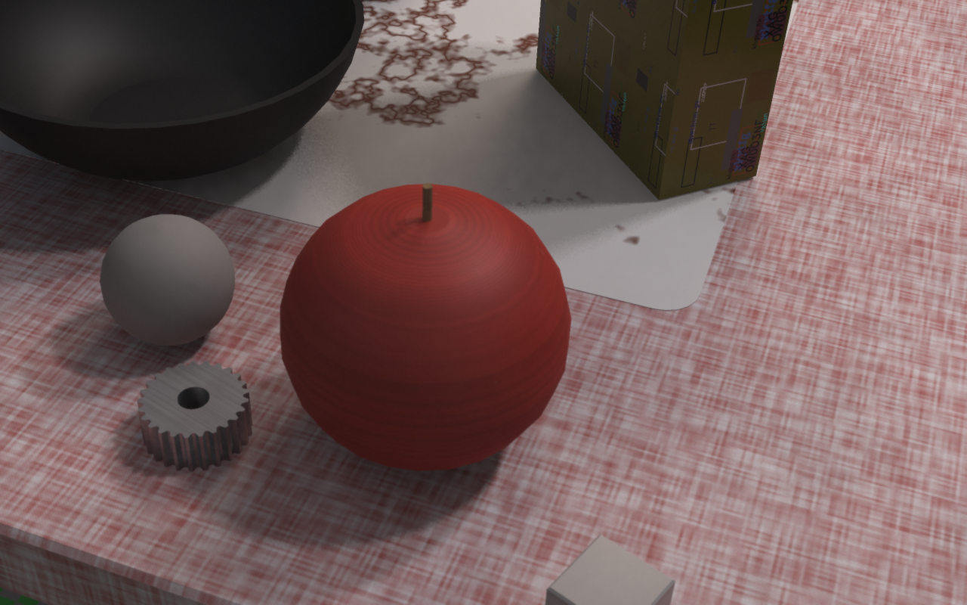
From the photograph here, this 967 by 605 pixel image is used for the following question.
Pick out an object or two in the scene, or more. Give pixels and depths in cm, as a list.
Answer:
- bowl (168,79): 51.1 cm

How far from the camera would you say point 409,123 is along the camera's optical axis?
0.501 m

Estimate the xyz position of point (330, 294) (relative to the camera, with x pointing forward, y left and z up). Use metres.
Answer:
(0.325, 0.038, 0.002)

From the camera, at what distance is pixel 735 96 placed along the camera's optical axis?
452 mm

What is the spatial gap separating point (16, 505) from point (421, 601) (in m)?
0.114

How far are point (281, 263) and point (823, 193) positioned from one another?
19.9cm

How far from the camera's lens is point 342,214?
0.343 meters

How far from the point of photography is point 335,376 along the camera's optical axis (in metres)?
0.324

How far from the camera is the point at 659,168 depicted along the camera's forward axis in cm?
46.1

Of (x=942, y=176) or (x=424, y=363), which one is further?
(x=942, y=176)

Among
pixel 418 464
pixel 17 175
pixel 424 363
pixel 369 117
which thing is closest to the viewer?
pixel 424 363

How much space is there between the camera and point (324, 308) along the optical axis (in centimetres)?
32.4

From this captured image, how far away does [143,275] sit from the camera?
0.373m

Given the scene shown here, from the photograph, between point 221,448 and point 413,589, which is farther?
point 221,448

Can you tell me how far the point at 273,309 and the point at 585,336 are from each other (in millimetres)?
100

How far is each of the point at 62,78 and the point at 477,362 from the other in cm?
26.1

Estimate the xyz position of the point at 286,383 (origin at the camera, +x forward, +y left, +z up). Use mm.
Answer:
(389, 59, -24)

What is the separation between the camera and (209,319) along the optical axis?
385 mm
